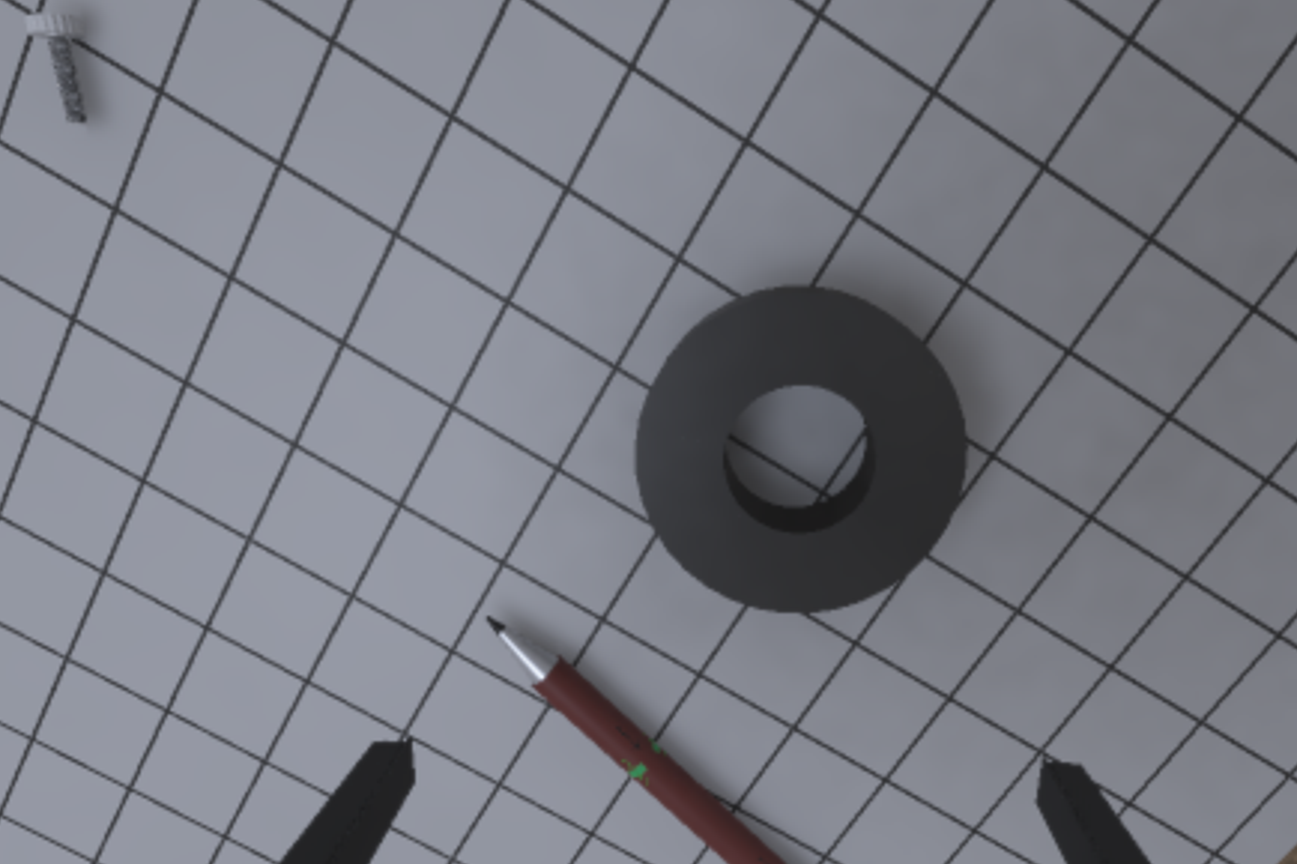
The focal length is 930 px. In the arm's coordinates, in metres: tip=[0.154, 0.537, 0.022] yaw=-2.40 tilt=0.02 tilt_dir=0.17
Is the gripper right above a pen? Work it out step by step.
Pen: pixel (664, 778)
Where the gripper would land: (732, 611)
Gap right in the image ≈ -0.015 m
Gap up in the image ≈ -0.042 m
Image right, in the arm's axes = (cos(yaw), sin(yaw)) = (cos(-2.40), sin(-2.40)) = (-0.737, -0.675)
Image up, in the arm's axes = (-sin(yaw), cos(yaw)) = (0.675, -0.737)
Move = gap right × image right + gap up × image up = -0.015 × (-0.737, -0.675) + (-0.042) × (0.675, -0.737) = (-0.017, 0.041) m
Target = tip + move = (0.154, 0.537) + (-0.017, 0.041) = (0.137, 0.578) m
Distance to move = √((-0.017)² + 0.041²) = 0.044 m
Lined up (within 0.02 m)? 0.044 ≥ 0.02, so no
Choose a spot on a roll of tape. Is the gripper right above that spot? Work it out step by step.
Roll of tape: pixel (832, 530)
Where the gripper would land: (732, 611)
Gap right in the image ≈ 0.021 m
Gap up in the image ≈ 0.028 m
Image right, in the arm's axes = (cos(yaw), sin(yaw)) = (cos(-2.40), sin(-2.40)) = (-0.737, -0.675)
Image up, in the arm's axes = (-sin(yaw), cos(yaw)) = (0.675, -0.737)
Move = gap right × image right + gap up × image up = 0.021 × (-0.737, -0.675) + 0.028 × (0.675, -0.737) = (0.003, -0.035) m
Target = tip + move = (0.154, 0.537) + (0.003, -0.035) = (0.157, 0.502) m
Distance to move = √(0.003² + (-0.035)²) = 0.035 m
Lined up (within 0.02 m)? 0.035 ≥ 0.02, so no
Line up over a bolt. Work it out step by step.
Bolt: pixel (61, 58)
Where the gripper would land: (732, 611)
Gap right in the image ≈ -0.140 m
Gap up in the image ≈ 0.120 m
Image right, in the arm's axes = (cos(yaw), sin(yaw)) = (cos(-2.40), sin(-2.40)) = (-0.737, -0.675)
Image up, in the arm's axes = (-sin(yaw), cos(yaw)) = (0.675, -0.737)
Move = gap right × image right + gap up × image up = -0.140 × (-0.737, -0.675) + 0.120 × (0.675, -0.737) = (0.184, 0.006) m
Target = tip + move = (0.154, 0.537) + (0.184, 0.006) = (0.338, 0.543) m
Distance to move = √(0.184² + 0.006²) = 0.184 m
Lined up before the move (within 0.02 m)? 0.184 ≥ 0.02, so no
